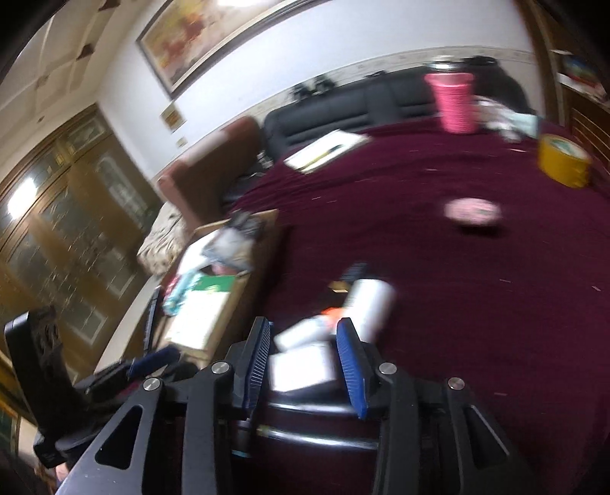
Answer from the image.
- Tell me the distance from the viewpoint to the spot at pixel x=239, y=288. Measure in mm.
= 272
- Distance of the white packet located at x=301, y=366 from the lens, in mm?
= 172
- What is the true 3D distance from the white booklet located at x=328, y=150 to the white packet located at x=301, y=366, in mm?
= 544
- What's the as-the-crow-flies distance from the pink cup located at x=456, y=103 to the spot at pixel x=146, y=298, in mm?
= 3091
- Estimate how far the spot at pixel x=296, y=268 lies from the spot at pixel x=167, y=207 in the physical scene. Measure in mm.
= 2873
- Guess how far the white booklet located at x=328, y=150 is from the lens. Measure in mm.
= 562
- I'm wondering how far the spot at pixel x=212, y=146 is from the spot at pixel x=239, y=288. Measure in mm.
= 1465
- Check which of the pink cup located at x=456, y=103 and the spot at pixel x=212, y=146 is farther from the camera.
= spot at pixel x=212, y=146
